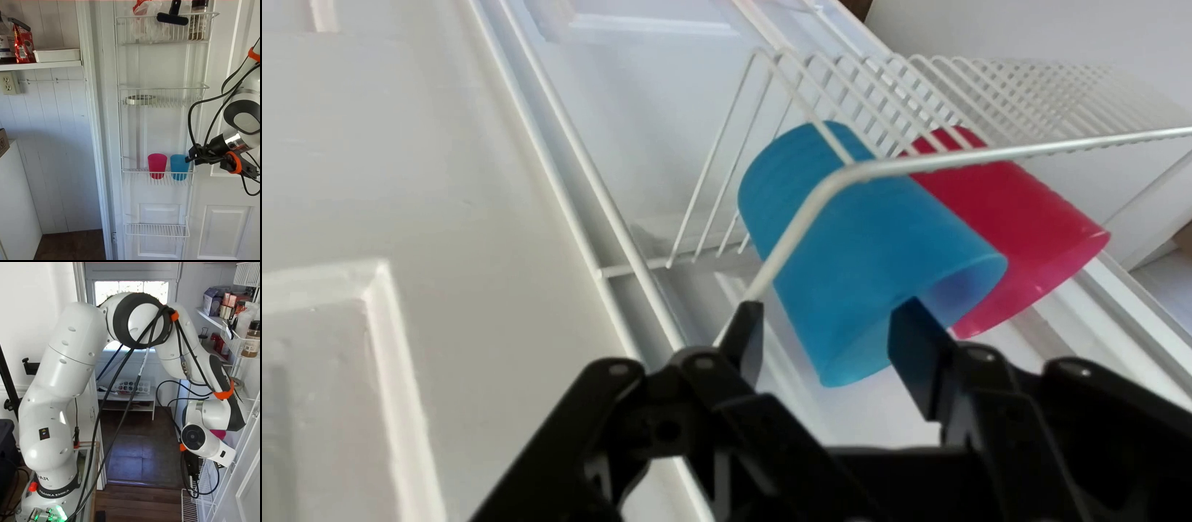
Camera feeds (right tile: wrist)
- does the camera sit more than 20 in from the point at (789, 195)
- No
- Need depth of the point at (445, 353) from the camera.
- It's about 19.5 cm away.
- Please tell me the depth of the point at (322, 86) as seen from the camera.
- The depth is 26.4 cm.
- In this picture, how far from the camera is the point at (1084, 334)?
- Roughly 31.6 cm from the viewpoint.
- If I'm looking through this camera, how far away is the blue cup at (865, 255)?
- About 15.4 cm.
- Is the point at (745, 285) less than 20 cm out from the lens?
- No
